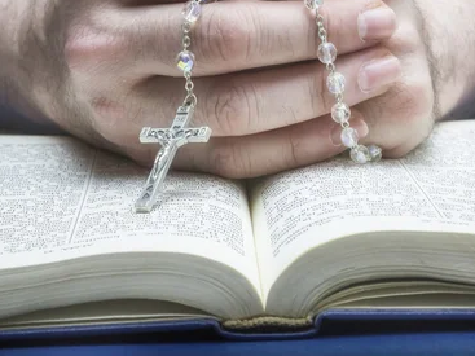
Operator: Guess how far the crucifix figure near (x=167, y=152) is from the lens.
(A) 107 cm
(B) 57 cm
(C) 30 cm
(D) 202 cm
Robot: (C) 30 cm
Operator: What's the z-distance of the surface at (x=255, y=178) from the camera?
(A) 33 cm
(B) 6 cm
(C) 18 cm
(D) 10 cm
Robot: (A) 33 cm
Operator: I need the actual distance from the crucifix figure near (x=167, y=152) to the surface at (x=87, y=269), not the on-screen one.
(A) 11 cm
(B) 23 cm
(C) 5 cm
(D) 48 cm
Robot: (C) 5 cm
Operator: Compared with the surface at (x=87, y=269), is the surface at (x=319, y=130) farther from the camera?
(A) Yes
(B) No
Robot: (A) Yes
